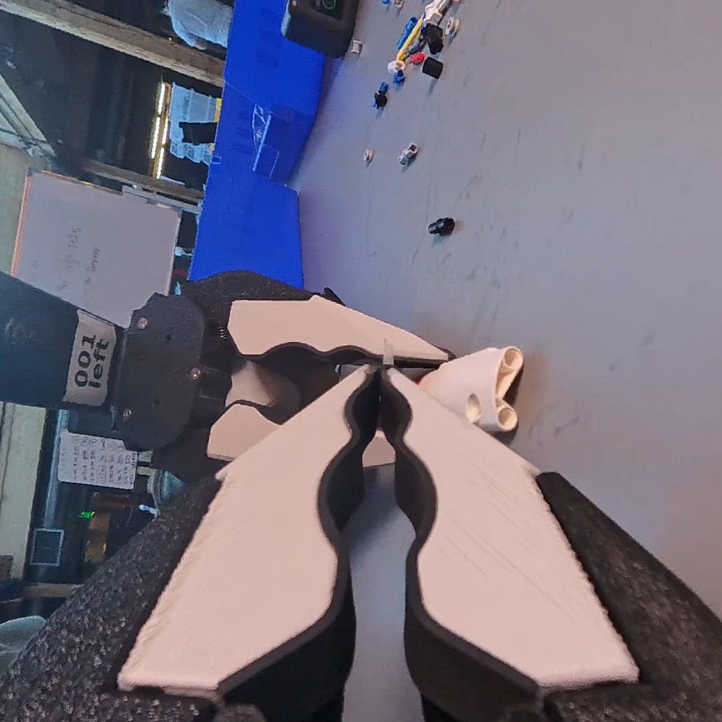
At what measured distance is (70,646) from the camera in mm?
65

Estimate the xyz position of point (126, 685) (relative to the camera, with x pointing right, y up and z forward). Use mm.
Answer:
(-27, -38, 60)

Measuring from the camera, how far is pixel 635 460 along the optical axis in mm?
115

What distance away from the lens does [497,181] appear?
0.670ft

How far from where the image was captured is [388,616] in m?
0.217

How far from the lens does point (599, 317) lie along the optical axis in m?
0.136

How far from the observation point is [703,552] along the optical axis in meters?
0.094

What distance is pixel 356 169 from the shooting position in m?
0.424

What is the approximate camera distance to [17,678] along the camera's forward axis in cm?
6.1

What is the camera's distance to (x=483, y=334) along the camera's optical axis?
192 mm

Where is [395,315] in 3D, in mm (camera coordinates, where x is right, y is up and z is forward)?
(19, 20, 282)
